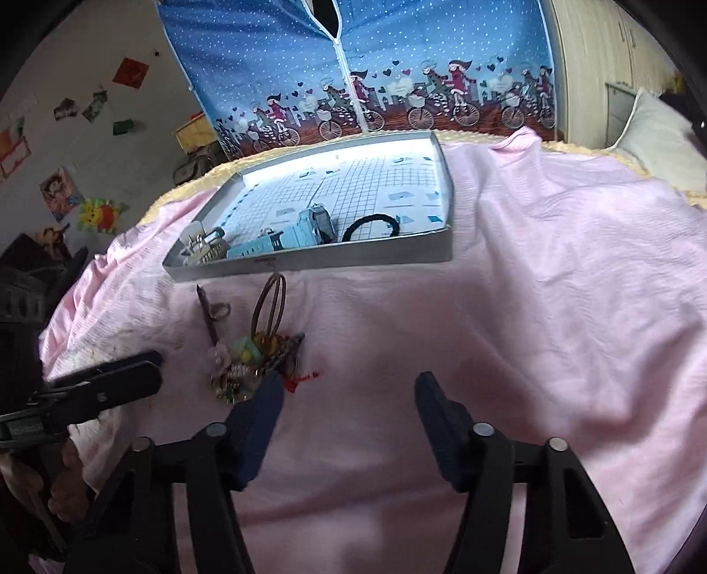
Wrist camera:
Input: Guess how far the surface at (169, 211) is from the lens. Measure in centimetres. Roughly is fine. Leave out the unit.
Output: 39
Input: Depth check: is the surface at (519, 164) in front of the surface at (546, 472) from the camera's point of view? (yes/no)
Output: no
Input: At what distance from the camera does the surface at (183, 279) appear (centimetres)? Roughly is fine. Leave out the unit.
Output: 30
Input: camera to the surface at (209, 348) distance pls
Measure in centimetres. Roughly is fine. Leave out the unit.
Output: 20
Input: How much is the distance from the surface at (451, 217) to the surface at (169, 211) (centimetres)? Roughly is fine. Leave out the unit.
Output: 46
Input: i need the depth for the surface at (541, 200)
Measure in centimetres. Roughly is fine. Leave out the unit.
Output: 19
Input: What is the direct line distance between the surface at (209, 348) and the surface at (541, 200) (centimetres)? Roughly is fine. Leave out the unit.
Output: 32
